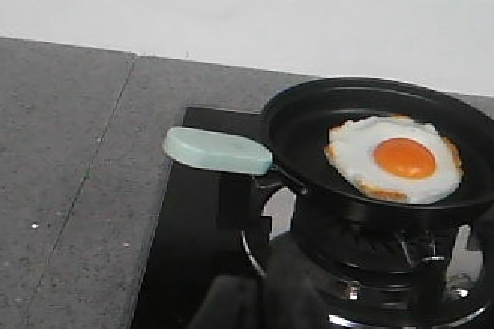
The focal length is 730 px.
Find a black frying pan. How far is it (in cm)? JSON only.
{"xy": [301, 116], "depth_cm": 50.3}
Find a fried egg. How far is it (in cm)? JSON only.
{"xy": [397, 158], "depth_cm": 46.5}
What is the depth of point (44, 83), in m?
0.663
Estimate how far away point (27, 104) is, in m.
0.627
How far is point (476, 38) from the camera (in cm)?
71.8
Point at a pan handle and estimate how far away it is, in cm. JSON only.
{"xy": [189, 146], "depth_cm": 37.5}
